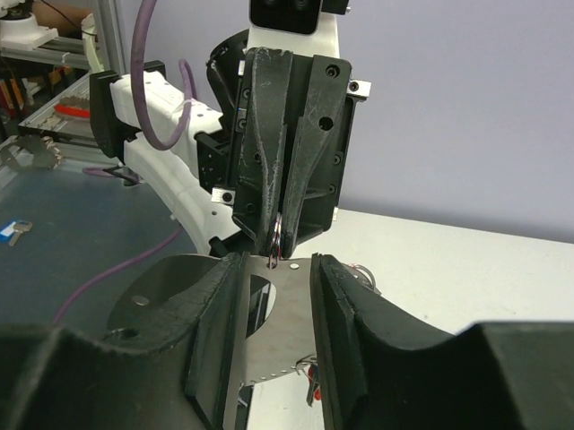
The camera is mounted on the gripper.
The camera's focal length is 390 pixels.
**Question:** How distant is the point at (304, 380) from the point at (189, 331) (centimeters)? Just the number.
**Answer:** 46.8

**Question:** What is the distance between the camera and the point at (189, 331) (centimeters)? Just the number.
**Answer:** 7.4

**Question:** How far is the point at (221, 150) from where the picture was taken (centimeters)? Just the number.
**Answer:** 36.0

